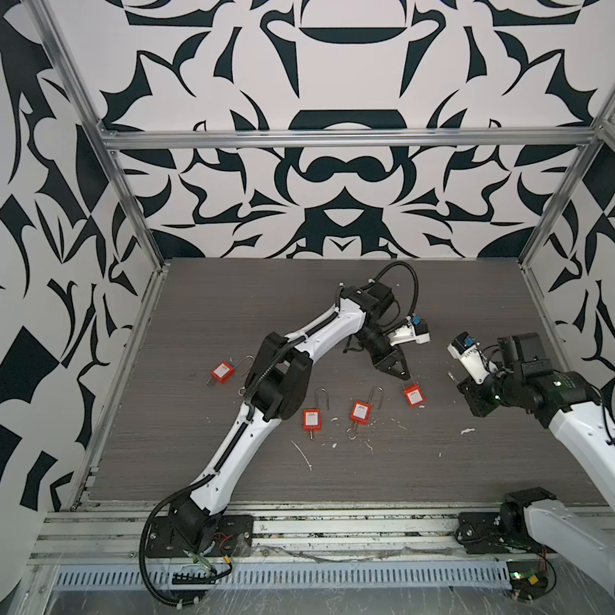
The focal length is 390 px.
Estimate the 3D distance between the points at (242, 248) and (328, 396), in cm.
57.4
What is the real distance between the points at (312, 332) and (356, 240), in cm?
62.7
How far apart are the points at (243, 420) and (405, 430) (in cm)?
42.1
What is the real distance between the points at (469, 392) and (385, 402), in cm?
27.1
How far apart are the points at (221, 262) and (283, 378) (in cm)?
74.6
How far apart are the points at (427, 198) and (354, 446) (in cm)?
71.0
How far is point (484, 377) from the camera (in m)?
0.72
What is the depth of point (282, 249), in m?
1.26
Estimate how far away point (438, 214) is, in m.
1.18
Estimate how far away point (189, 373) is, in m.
0.98
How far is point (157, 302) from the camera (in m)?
1.14
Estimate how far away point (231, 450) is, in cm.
64.7
